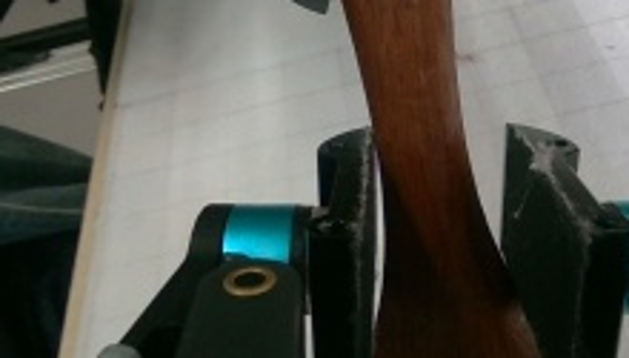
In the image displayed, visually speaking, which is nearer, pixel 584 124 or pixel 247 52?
pixel 584 124

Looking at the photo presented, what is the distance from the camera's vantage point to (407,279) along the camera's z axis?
9.0cm

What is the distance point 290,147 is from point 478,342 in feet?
0.50

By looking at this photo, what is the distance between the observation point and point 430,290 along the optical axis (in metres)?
0.09

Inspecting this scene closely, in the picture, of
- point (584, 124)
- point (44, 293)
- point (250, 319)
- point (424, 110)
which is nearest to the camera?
point (250, 319)

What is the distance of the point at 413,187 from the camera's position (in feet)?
0.29

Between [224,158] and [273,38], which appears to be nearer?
[224,158]

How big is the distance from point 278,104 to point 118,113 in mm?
72

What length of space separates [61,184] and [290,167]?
17.3cm

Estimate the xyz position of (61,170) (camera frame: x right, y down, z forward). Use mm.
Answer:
(-134, -5, 349)

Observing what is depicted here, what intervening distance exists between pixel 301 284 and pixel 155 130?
20.1 cm

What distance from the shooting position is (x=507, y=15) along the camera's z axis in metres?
0.24

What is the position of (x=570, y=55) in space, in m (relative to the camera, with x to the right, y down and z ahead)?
(0.094, -0.045, 0.219)

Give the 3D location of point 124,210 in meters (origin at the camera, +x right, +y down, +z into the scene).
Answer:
(-0.069, 0.011, 0.236)

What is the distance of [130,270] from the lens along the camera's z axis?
0.719 ft

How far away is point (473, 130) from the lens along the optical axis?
0.21 meters

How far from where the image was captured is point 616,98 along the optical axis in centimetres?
20.3

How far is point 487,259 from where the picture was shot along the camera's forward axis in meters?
0.09

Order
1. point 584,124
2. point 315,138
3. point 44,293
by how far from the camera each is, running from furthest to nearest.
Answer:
point 44,293
point 315,138
point 584,124

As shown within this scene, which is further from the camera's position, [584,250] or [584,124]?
[584,124]

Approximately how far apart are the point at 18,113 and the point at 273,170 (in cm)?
124.4

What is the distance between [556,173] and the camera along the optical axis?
0.08m

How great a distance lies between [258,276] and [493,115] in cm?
16.2
